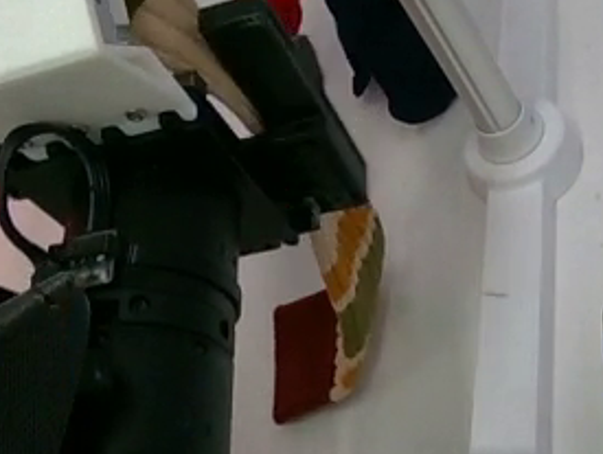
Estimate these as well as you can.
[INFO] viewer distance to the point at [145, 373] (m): 0.233
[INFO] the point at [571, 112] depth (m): 0.455
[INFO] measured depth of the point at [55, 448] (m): 0.137
